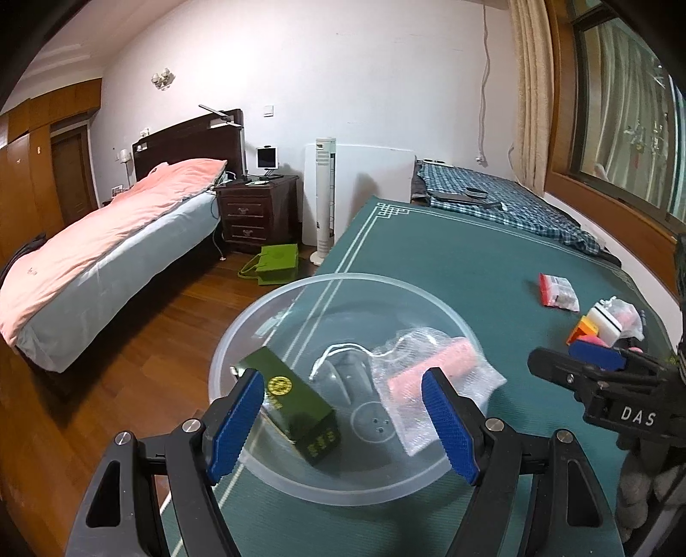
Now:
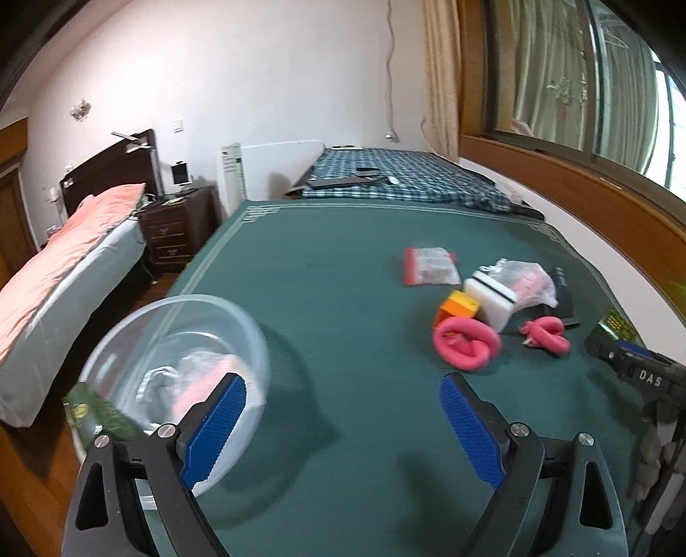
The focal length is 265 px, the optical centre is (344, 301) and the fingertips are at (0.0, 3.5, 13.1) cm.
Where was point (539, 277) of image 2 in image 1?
[633, 315]
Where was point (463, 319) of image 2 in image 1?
[593, 338]
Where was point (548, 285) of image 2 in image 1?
[638, 322]
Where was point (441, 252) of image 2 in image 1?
[566, 282]
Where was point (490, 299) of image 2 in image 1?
[606, 326]
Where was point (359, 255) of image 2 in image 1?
[500, 271]
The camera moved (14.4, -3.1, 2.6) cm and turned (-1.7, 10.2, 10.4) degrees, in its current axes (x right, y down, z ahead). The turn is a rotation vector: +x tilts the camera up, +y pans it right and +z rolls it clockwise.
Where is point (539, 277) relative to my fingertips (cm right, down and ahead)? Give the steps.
Same point in image 1: (633, 315)
Lens distortion: too large to triangulate
Depth by eye: about 24.7 cm
Right of the camera: about 22.9 cm
Down from the camera: about -2.9 cm
From the fingertips = (right, down, depth) - fingertips = (22.9, -2.9, 24.7) - (0.0, 3.5, 13.1) = (22.9, -6.4, 11.6) cm
If I closed now, would that point be between the fingertips? no
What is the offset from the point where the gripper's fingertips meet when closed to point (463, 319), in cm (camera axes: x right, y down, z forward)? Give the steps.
Same point in image 1: (593, 338)
Lens distortion: too large to triangulate
Depth by eye: about 22.2 cm
Right of the camera: about 10.8 cm
Down from the camera: about 1.6 cm
From the fingertips = (right, down, depth) - fingertips = (10.8, 1.6, 22.2) - (0.0, 3.5, 13.1) = (10.8, -1.9, 9.1) cm
If I closed now, would that point be between the fingertips? no
